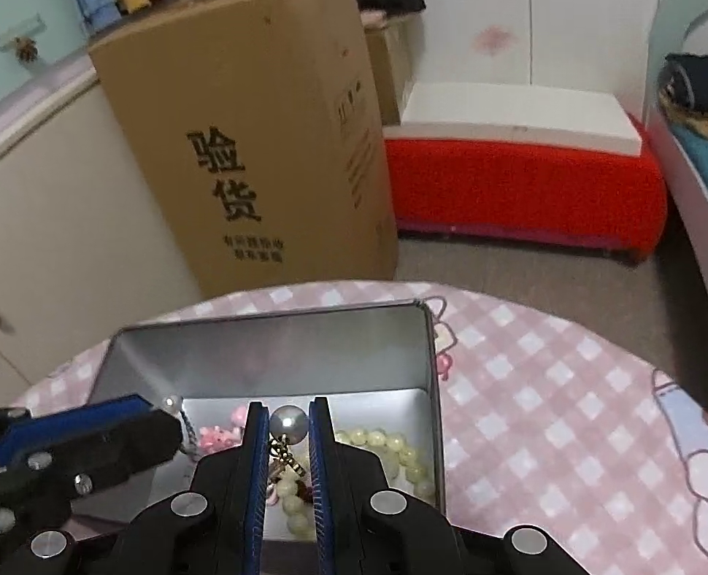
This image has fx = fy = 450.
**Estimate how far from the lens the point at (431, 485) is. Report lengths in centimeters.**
18 cm

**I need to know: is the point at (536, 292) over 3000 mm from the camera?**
no

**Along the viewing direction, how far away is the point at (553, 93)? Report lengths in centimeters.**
115 cm

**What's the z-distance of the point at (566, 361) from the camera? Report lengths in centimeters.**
22 cm

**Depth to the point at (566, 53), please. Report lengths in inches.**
43 in

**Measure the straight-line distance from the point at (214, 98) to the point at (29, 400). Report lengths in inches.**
24 in

